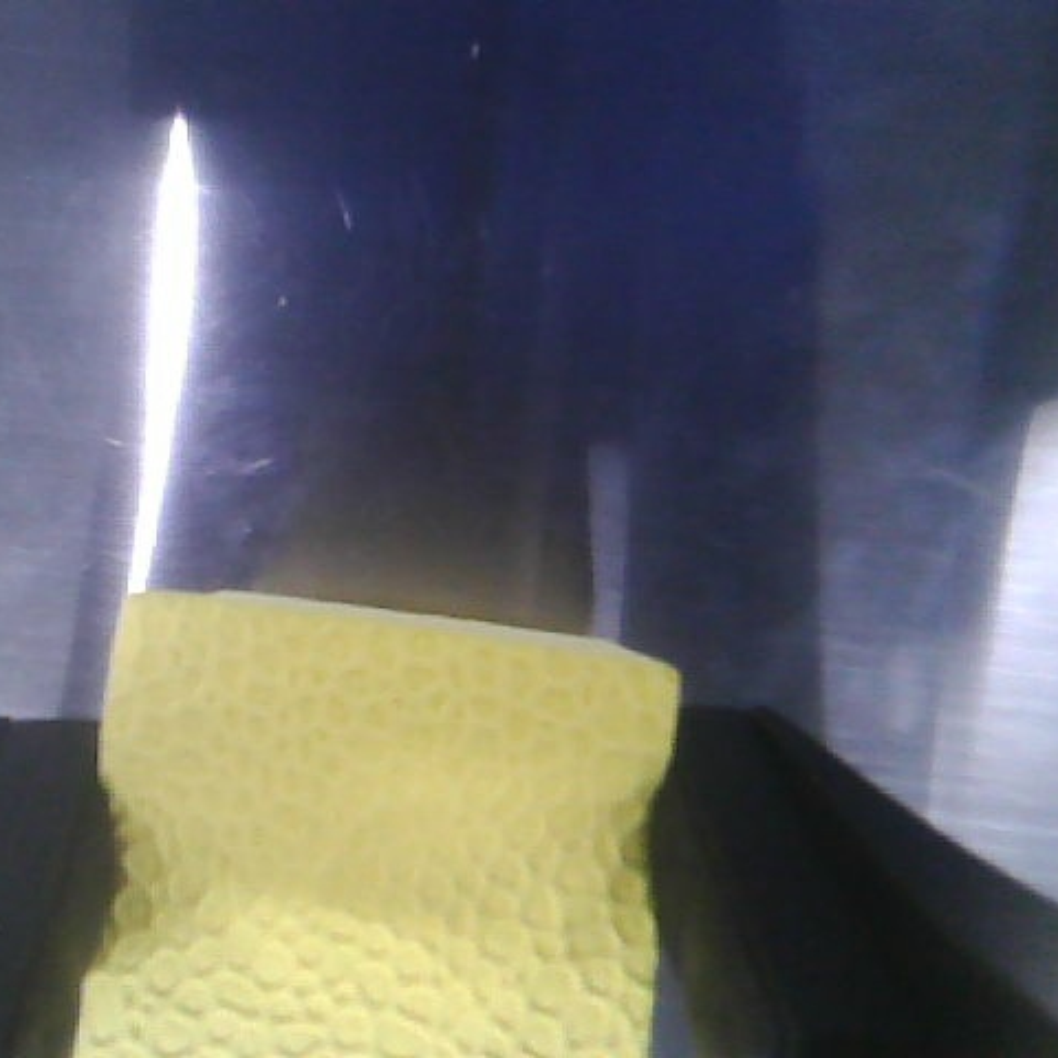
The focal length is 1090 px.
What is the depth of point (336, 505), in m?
0.175
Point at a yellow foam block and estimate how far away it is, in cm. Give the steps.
Position in the image: (382, 814)
Edges: (117, 822), (645, 864)
Apparent size = sqrt((645 - 117)**2 + (864 - 822)**2) = 530 px
True size ~ 4.8 cm
Depth = focal length * true size / apparent size = 1090 * 4.8 / 530 = 9.9 cm
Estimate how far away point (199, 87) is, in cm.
19.1
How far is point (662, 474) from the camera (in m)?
0.172
